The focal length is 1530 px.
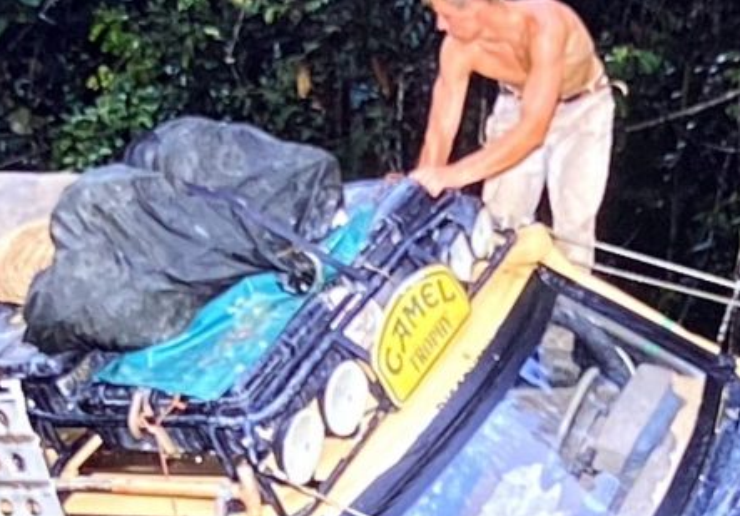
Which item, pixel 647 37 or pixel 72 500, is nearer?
pixel 72 500

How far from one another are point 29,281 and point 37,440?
68 cm

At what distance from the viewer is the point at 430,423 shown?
3.85 metres

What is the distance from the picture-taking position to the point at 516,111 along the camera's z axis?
5778 mm

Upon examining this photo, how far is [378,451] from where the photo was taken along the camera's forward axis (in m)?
3.76

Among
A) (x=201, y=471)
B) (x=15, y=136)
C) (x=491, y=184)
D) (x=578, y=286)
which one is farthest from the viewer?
(x=15, y=136)

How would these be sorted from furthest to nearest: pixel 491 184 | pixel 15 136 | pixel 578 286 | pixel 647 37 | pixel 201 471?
pixel 15 136 > pixel 647 37 > pixel 491 184 > pixel 578 286 > pixel 201 471

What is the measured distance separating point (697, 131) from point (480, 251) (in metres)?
5.92

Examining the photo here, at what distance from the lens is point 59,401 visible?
4.00 m

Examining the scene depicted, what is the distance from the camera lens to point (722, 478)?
4092 millimetres

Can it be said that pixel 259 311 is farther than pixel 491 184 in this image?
No

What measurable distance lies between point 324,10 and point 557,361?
7.55 m

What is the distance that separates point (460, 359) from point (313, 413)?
547 mm

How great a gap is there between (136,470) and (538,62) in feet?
7.41

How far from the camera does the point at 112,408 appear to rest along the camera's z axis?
387 cm

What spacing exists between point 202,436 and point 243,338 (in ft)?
1.01

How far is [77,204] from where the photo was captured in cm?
401

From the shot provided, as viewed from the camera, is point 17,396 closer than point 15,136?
Yes

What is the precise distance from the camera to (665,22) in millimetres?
10269

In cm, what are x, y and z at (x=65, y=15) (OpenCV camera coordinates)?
(-295, -235, 1567)

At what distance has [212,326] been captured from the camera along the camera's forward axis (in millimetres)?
3948

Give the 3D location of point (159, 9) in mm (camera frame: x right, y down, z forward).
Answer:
(-1653, -1963, 12632)

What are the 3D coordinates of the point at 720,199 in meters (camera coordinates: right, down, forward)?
(2.17, -0.37, 9.41)
